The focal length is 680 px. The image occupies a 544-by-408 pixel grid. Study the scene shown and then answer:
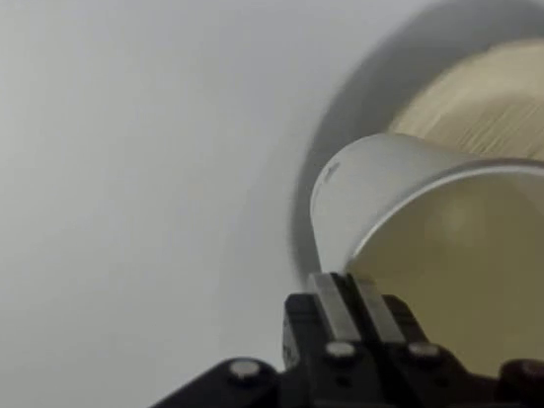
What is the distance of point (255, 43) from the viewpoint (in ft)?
1.19

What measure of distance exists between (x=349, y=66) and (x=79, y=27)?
15.0 cm

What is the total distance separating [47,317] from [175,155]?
0.11 metres

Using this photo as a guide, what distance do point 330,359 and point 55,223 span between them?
0.24 metres

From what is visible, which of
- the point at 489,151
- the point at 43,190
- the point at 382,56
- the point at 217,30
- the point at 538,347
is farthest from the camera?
the point at 489,151

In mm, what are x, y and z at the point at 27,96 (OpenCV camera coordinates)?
(-118, -52, 318)

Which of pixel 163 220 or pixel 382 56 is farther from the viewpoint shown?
pixel 382 56

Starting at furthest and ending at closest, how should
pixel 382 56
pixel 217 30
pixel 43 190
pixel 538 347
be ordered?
1. pixel 382 56
2. pixel 217 30
3. pixel 43 190
4. pixel 538 347

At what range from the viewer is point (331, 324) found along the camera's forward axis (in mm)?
139

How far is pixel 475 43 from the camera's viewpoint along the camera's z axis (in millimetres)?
417

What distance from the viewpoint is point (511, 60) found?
406 mm

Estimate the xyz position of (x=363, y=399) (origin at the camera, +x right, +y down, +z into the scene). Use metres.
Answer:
(0.015, 0.031, 0.109)

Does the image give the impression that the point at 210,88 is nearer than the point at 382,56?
Yes

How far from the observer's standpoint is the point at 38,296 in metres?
0.34

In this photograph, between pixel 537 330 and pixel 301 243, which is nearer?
pixel 537 330

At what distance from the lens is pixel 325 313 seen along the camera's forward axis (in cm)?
14.6

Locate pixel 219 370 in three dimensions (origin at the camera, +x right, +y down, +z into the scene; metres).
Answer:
(-0.009, 0.030, 0.118)

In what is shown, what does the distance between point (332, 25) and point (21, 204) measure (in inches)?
7.51

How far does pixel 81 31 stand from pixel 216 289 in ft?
0.51

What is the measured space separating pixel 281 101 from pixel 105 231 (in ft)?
0.39

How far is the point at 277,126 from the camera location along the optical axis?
374 mm

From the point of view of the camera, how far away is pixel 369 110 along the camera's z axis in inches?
15.52

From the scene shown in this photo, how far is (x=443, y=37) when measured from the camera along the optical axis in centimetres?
40.7
